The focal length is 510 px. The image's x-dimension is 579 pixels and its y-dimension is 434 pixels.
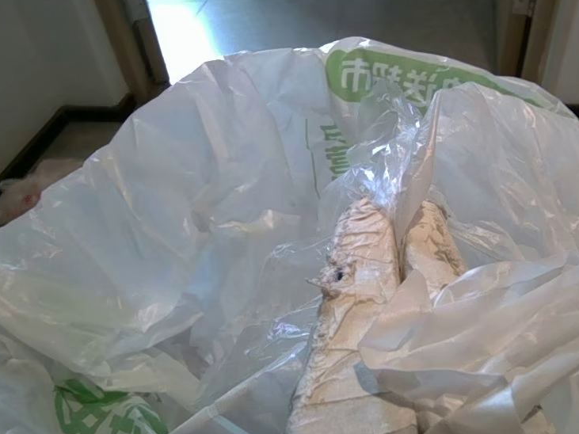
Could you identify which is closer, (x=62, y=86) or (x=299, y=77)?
(x=299, y=77)

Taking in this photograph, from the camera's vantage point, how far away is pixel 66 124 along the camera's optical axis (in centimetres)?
161.5

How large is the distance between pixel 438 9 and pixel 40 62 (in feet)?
4.767

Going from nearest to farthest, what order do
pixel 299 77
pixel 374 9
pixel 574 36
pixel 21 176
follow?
pixel 299 77 < pixel 574 36 < pixel 21 176 < pixel 374 9

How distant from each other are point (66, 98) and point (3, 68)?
0.222 metres

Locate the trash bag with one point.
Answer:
(173, 215)

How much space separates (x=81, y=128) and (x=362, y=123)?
1547 millimetres

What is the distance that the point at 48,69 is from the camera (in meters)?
1.538

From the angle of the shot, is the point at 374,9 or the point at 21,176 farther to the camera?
the point at 374,9

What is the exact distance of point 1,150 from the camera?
138.1 cm

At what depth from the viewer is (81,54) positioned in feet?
4.922

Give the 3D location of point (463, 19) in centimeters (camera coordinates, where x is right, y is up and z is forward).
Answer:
(67.2, 76.3, 195.1)

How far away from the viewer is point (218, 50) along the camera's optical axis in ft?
6.356

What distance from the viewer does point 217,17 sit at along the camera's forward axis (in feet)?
7.189

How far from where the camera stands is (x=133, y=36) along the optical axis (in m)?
1.596

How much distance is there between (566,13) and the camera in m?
1.192

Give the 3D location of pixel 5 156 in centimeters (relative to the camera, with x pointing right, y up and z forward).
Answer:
(-71.3, 15.1, 139.3)

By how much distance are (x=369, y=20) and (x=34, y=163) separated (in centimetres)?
129.6
